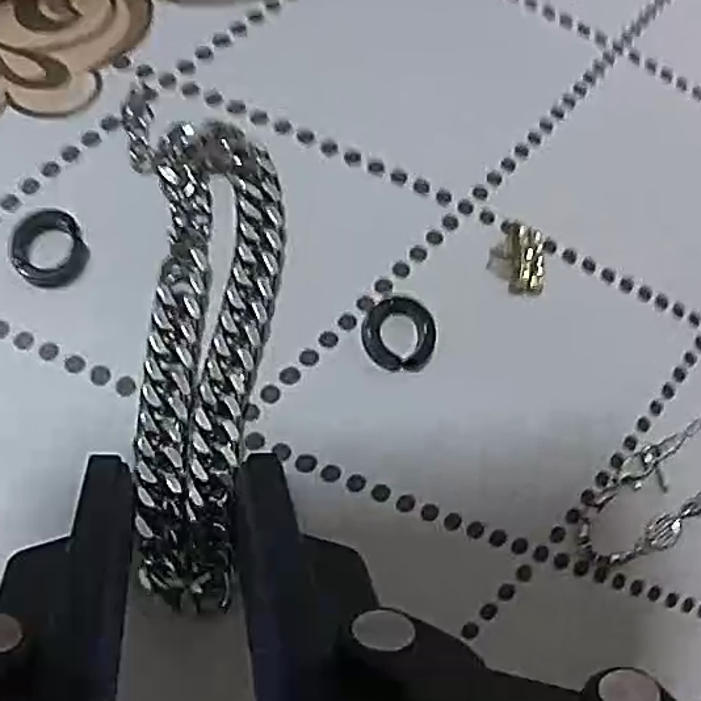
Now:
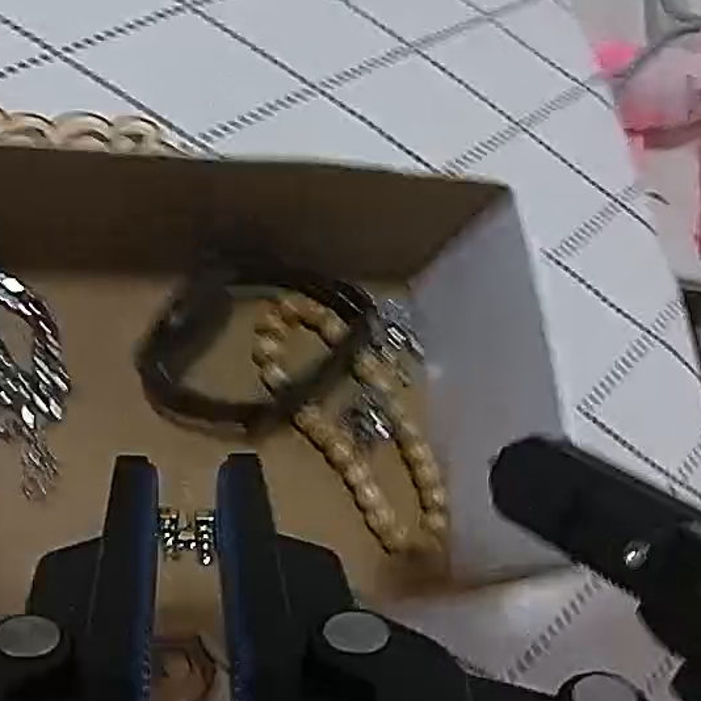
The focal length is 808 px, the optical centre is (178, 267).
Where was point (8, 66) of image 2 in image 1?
out of view
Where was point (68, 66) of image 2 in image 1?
out of view
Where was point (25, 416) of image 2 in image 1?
out of view
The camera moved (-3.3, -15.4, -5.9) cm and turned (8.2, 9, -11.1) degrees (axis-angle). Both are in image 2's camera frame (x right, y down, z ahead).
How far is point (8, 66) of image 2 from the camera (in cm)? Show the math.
In image 1: out of view, so can't triangulate
Depth: about 28.5 cm
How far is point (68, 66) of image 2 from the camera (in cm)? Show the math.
In image 1: out of view, so can't triangulate
Depth: about 29.2 cm
